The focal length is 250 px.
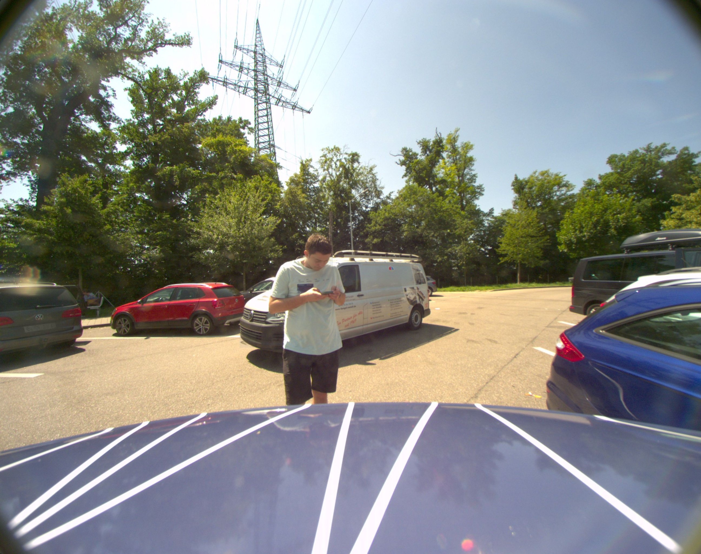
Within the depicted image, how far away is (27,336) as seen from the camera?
502cm

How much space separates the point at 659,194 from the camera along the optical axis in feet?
143

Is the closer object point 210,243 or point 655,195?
point 210,243

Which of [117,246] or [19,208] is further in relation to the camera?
[19,208]

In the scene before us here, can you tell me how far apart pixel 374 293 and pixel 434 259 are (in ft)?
72.6

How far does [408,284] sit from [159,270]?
21.0m

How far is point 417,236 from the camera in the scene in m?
27.2

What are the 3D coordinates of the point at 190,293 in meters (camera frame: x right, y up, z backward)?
(-4.61, -0.39, -7.02)

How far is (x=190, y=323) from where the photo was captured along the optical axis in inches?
272

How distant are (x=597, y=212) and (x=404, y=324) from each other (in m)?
29.9

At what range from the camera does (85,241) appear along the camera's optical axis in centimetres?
1162

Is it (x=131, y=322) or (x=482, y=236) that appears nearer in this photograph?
(x=131, y=322)

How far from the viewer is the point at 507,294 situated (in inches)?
732

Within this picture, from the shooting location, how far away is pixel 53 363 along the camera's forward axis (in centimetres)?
531

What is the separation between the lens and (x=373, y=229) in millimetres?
26150

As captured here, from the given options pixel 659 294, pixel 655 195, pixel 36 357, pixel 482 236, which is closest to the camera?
pixel 659 294

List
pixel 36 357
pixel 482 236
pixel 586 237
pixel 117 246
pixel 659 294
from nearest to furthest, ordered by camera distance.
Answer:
pixel 659 294, pixel 36 357, pixel 117 246, pixel 586 237, pixel 482 236

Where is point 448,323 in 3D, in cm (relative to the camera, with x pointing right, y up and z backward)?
(328, -147, -834)

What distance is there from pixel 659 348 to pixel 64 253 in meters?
17.6

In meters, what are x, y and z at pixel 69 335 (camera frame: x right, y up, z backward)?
(-6.49, -1.27, -5.65)

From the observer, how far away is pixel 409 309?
6.47m

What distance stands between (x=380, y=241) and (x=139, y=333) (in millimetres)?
21991

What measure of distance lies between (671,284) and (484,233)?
123ft
